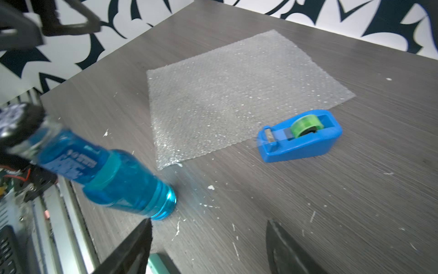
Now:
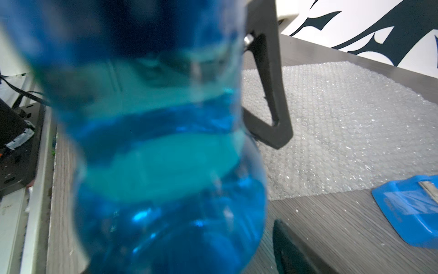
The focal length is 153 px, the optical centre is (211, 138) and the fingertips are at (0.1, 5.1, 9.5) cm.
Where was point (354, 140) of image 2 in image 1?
[254, 106]
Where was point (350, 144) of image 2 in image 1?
[251, 110]
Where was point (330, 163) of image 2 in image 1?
[236, 124]
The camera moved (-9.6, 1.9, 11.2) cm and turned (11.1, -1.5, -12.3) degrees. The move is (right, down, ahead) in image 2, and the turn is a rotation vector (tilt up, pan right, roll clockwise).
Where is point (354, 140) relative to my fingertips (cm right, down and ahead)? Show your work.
In image 1: (254, 106)
Lens distortion: small
Corrected for the turn = (254, 106) rotated by (-11.1, 1.5, 12.3) degrees = (260, 146)
Shift in x = 260 - 354 = -94 px
Pixels from centre = 260 - 211 = 49 px
Depth = (focal length * move right - pixels from centre * move ahead) / shift = (153 * (-9.6) - 49 * 11.2) / (-94) = (-1468.8 - 548.8) / (-94) = -2017.6 / (-94) = 21.5 cm
Right of the camera = (x - centre x) * depth / focal length = (354 - 211) * 21.5 / 153 = 20.1 cm
Down from the camera = (y - centre y) * depth / focal length = (140 - 138) * 21.5 / 153 = 0.3 cm
From the fingertips = (right, down, depth) - fingertips = (20.1, 0.3, 21.5) - (0.1, 5.1, 9.5) = (20.0, -4.8, 12.0) cm
Would the fingertips close on that exact spot? no
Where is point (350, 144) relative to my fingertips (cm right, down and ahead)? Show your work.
In image 1: (251, 110)
Lens distortion: small
Corrected for the turn = (251, 110) rotated by (-11.1, 1.5, 12.3) degrees = (257, 149)
Shift in x = 257 - 350 = -93 px
Pixels from centre = 257 - 211 = 46 px
Depth = (focal length * move right - pixels from centre * move ahead) / shift = (153 * (-9.6) - 46 * 11.2) / (-93) = (-1468.8 - 515.2) / (-93) = -1984 / (-93) = 21.3 cm
Right of the camera = (x - centre x) * depth / focal length = (350 - 211) * 21.3 / 153 = 19.4 cm
Down from the camera = (y - centre y) * depth / focal length = (144 - 138) * 21.3 / 153 = 0.8 cm
From the fingertips = (right, down, depth) - fingertips = (19.4, 0.8, 21.3) - (0.1, 5.1, 9.5) = (19.3, -4.3, 11.8) cm
Would the fingertips close on that exact spot? no
